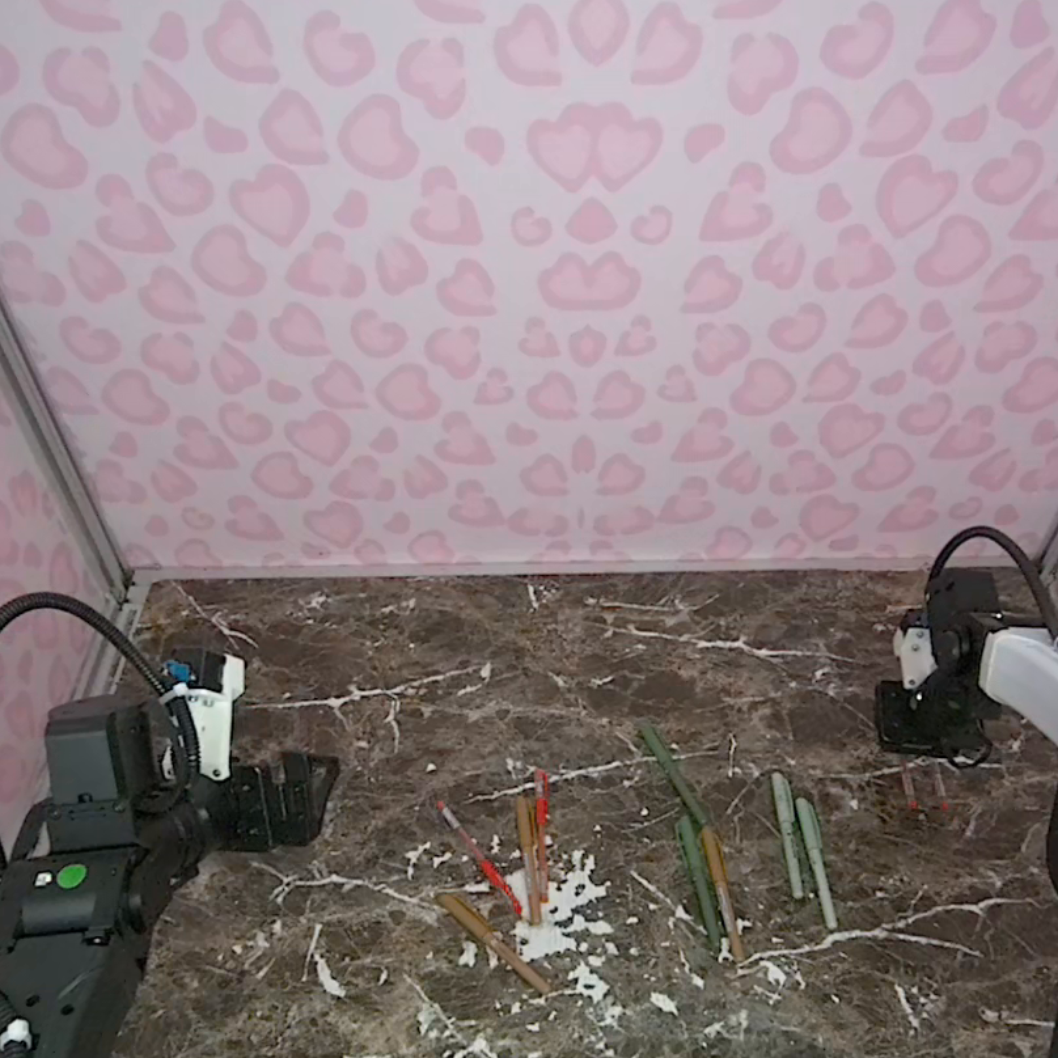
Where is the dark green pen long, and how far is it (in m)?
(644, 726), 1.071 m
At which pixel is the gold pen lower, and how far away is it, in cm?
(451, 900), 94.4 cm
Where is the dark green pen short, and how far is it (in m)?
(690, 845), 0.977 m
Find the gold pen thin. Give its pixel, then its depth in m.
(712, 838), 0.984 m
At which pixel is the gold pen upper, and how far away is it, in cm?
(527, 812), 100.2 cm
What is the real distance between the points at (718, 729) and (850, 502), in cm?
34.7
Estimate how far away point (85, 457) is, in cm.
114.1
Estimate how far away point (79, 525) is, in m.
1.176
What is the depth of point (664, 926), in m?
0.931
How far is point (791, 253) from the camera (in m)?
0.962
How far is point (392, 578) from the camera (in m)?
1.228
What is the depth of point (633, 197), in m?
0.925
